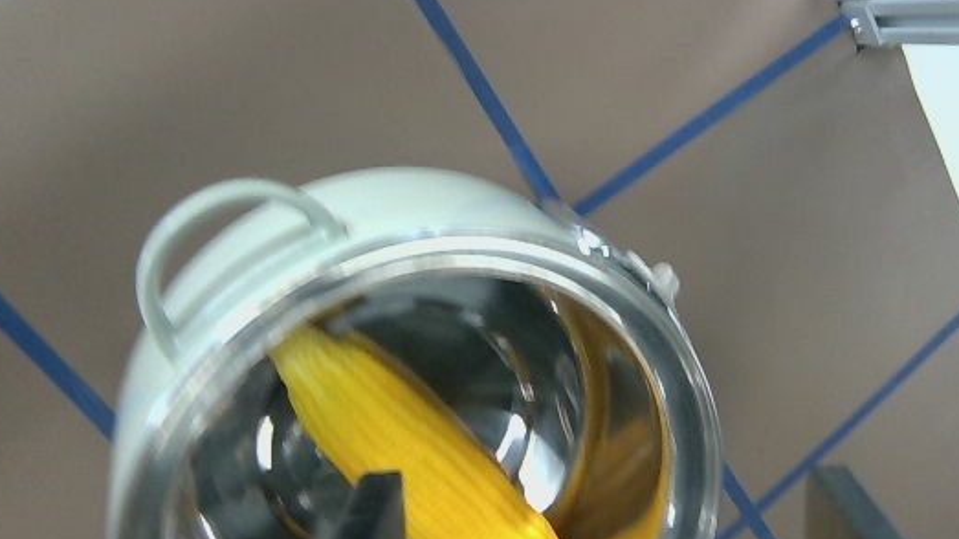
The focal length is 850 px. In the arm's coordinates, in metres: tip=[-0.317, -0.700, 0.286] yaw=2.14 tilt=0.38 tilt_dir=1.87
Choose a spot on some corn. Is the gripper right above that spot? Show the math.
Corn: at (369, 415)
Where the gripper would land: (417, 285)
Error right in the picture ≈ -0.012 m
Error up in the picture ≈ -0.068 m
Picture right, in the arm's axes = (cos(yaw), sin(yaw)) = (cos(2.14), sin(2.14)) = (-0.539, 0.842)
Picture up, in the arm's axes = (-sin(yaw), cos(yaw)) = (-0.842, -0.539)
Move = error right × picture right + error up × picture up = -0.012 × (-0.539, 0.842) + (-0.068) × (-0.842, -0.539) = (0.064, 0.027) m
Target = tip + move = (-0.317, -0.700) + (0.064, 0.027) = (-0.253, -0.673) m
Length of the move = √(0.064² + 0.027²) = 0.069 m
Lined up (within 0.02 m)? 0.069 ≥ 0.02, so no
